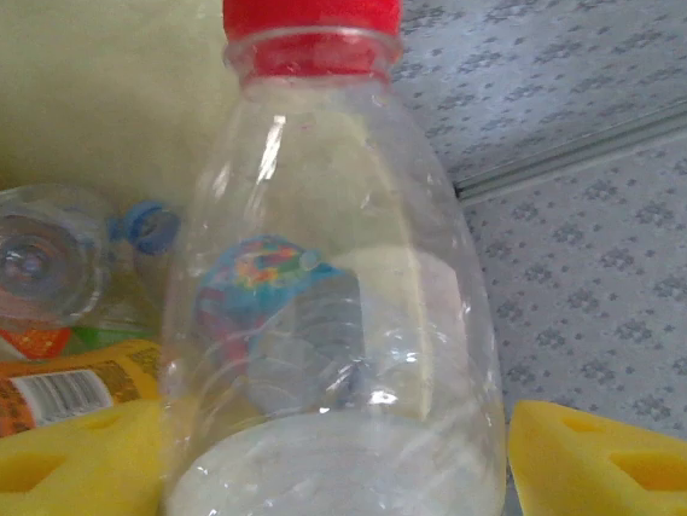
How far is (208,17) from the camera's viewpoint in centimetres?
18.0

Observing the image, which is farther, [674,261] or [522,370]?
[522,370]

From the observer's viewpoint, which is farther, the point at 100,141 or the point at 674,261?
the point at 674,261

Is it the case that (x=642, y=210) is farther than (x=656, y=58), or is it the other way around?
(x=642, y=210)

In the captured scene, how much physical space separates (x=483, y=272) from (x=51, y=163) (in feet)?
2.737

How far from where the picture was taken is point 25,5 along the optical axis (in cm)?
13.6

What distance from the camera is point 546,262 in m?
0.848

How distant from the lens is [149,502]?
0.085 m

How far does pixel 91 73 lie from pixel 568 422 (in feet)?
0.588

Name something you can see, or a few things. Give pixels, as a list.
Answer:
- clear plastic bottle (327, 322)

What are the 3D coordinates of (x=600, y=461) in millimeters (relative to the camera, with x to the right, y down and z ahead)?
(36, 28, 67)

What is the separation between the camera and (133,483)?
3.10 inches

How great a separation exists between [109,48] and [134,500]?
14.6 centimetres

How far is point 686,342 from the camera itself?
27.71 inches

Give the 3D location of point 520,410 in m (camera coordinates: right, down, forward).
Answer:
(0.033, 0.028, 0.089)

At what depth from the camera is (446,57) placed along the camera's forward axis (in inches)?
19.93

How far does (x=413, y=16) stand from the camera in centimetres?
43.4

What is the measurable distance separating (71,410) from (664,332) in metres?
0.819
